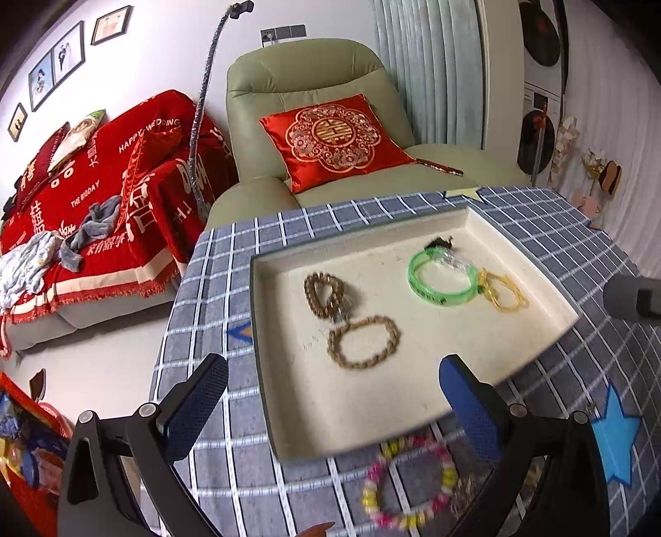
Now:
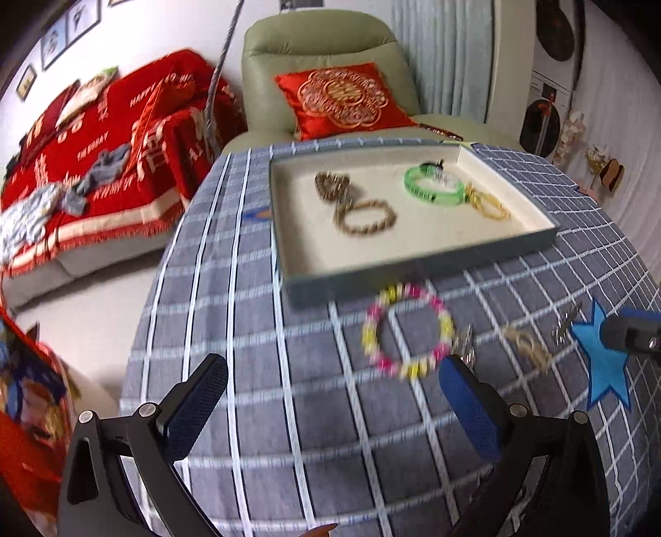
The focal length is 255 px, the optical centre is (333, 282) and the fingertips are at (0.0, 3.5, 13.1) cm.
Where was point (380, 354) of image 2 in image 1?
[380, 514]
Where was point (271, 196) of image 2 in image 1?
[255, 309]
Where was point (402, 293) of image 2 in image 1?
[404, 445]
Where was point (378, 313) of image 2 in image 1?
[378, 470]
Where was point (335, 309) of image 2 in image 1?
[335, 465]
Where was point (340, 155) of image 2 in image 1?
[333, 241]
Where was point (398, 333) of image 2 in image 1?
[399, 485]
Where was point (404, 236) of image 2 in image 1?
[409, 363]
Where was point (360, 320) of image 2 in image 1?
[360, 475]
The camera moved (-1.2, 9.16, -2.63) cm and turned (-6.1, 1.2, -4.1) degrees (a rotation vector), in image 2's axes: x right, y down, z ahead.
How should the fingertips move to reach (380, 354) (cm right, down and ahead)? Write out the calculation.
Match in image 1: (380, 514)
Lens distortion: too large to triangulate
Estimated depth ≈ 15.3 cm
Right of the camera ≈ 2.9 cm
Down from the camera ≈ 4.5 cm
Offset = (right, down, depth) - fingertips = (2.9, 4.5, 15.3) - (0.0, 3.5, 13.1) = (2.9, 1.0, 2.2) cm
If I closed now, would that point be between the fingertips? no
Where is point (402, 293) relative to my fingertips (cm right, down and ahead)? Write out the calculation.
Match in image 1: (404, 445)
Lens distortion: too large to triangulate
Estimated depth ≈ 18.4 cm
Right of the camera = (x - centre x) × depth / focal length = (402 - 333) × 18.4 / 255 = 5.0 cm
Down from the camera = (y - centre y) × depth / focal length = (293 - 282) × 18.4 / 255 = 0.8 cm
Offset = (right, down, depth) - fingertips = (5.0, 0.8, 18.4) - (0.0, 3.5, 13.1) = (5.0, -2.7, 5.3) cm
If I closed now, would that point be between the fingertips? no
